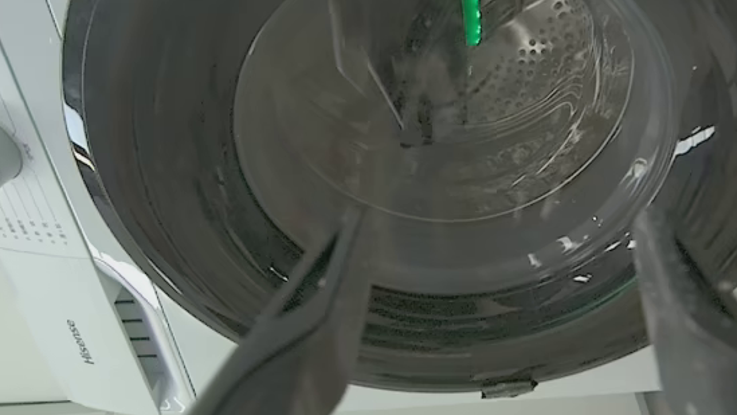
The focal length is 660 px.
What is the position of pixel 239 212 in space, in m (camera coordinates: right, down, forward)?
(-0.089, 0.003, 0.491)

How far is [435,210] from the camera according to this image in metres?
0.530

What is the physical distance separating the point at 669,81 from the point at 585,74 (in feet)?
0.196

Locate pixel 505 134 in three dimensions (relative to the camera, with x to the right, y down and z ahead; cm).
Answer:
(10.3, -5.6, 49.5)

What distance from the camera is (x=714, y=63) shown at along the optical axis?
0.383 metres

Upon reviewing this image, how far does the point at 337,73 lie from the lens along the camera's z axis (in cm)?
44.6

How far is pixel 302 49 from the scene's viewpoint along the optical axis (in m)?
0.419

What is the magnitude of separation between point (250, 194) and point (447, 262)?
6.68 inches

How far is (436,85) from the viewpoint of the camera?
0.466 metres

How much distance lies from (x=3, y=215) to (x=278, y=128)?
241 mm

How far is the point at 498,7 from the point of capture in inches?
16.21

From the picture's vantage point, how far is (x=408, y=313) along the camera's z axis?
561 millimetres

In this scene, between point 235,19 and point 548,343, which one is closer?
point 235,19

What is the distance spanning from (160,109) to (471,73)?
0.201 m

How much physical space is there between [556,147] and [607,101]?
0.058 meters

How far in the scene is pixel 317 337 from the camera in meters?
0.091

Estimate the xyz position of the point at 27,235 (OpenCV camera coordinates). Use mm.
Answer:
(-260, 21, 562)

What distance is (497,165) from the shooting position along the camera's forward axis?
0.510 meters

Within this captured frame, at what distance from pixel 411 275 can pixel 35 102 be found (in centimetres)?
29.6
